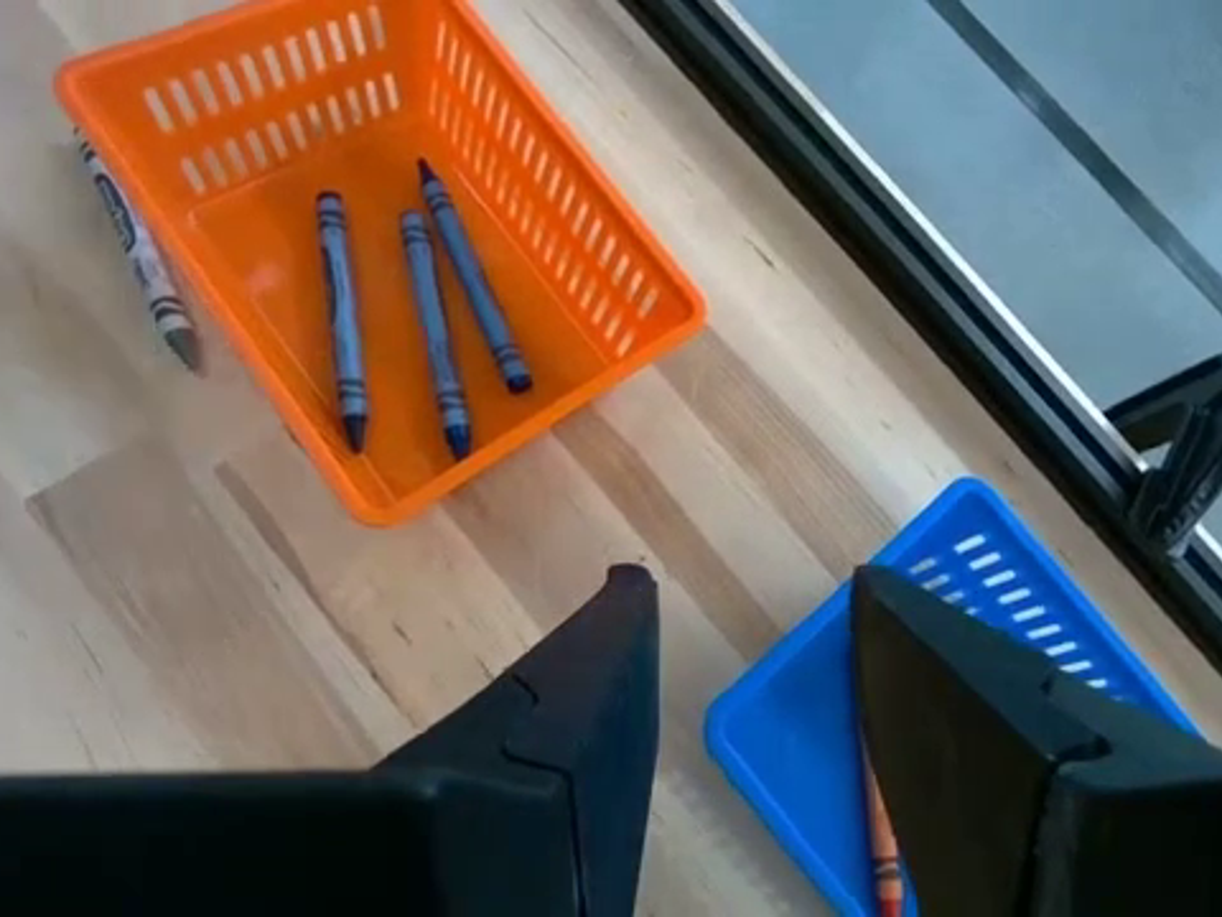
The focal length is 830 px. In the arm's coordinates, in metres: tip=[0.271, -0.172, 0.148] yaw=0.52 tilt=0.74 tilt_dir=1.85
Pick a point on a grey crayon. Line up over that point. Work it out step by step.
Grey crayon: at (329, 205)
Spot straight below the gripper: (610, 694)
Offset right in the picture: about -0.102 m
Offset up in the picture: about 0.152 m
Picture right, in the arm's axes = (cos(yaw), sin(yaw)) = (cos(0.52), sin(0.52)) = (0.868, 0.497)
Picture up, in the arm's axes = (-sin(yaw), cos(yaw)) = (-0.497, 0.868)
Move = offset right * picture right + offset up * picture up = -0.102 * (0.868, 0.497) + 0.152 * (-0.497, 0.868) = (-0.164, 0.081) m
New position = tip + move = (0.271, -0.172) + (-0.164, 0.081) = (0.107, -0.091) m
Distance to move = sqrt((-0.164)^2 + 0.081^2) = 0.183 m
Lined up before the move (within 0.02 m)? 0.183 >= 0.02, so no
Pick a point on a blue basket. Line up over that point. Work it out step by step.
Blue basket: at (782, 727)
Spot straight below the gripper: (610, 694)
Offset right in the picture: about 0.056 m
Offset up in the picture: about -0.009 m
Picture right, in the arm's axes = (cos(yaw), sin(yaw)) = (cos(0.52), sin(0.52)) = (0.868, 0.497)
Picture up, in the arm's axes = (-sin(yaw), cos(yaw)) = (-0.497, 0.868)
Move = offset right * picture right + offset up * picture up = 0.056 * (0.868, 0.497) + (-0.009) * (-0.497, 0.868) = (0.053, 0.020) m
New position = tip + move = (0.271, -0.172) + (0.053, 0.020) = (0.324, -0.152) m
Distance to move = sqrt(0.053^2 + 0.020^2) = 0.057 m
Lined up before the move (within 0.02 m)? 0.057 >= 0.02, so no
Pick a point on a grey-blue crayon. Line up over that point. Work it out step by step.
Grey-blue crayon: at (464, 263)
Spot straight below the gripper: (610, 694)
Offset right in the picture: about -0.057 m
Offset up in the picture: about 0.138 m
Picture right, in the arm's axes = (cos(yaw), sin(yaw)) = (cos(0.52), sin(0.52)) = (0.868, 0.497)
Picture up, in the arm's axes = (-sin(yaw), cos(yaw)) = (-0.497, 0.868)
Move = offset right * picture right + offset up * picture up = -0.057 * (0.868, 0.497) + 0.138 * (-0.497, 0.868) = (-0.118, 0.091) m
New position = tip + move = (0.271, -0.172) + (-0.118, 0.091) = (0.153, -0.081) m
Distance to move = sqrt((-0.118)^2 + 0.091^2) = 0.149 m
Lined up before the move (within 0.02 m)? 0.149 >= 0.02, so no
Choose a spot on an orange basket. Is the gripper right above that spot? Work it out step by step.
Orange basket: at (278, 103)
Spot straight below the gripper: (610, 694)
Offset right in the picture: about -0.117 m
Offset up in the picture: about 0.173 m
Picture right, in the arm's axes = (cos(yaw), sin(yaw)) = (cos(0.52), sin(0.52)) = (0.868, 0.497)
Picture up, in the arm's axes = (-sin(yaw), cos(yaw)) = (-0.497, 0.868)
Move = offset right * picture right + offset up * picture up = -0.117 * (0.868, 0.497) + 0.173 * (-0.497, 0.868) = (-0.188, 0.092) m
New position = tip + move = (0.271, -0.172) + (-0.188, 0.092) = (0.083, -0.080) m
Distance to move = sqrt((-0.188)^2 + 0.092^2) = 0.209 m
Lined up (within 0.02 m)? 0.209 >= 0.02, so no
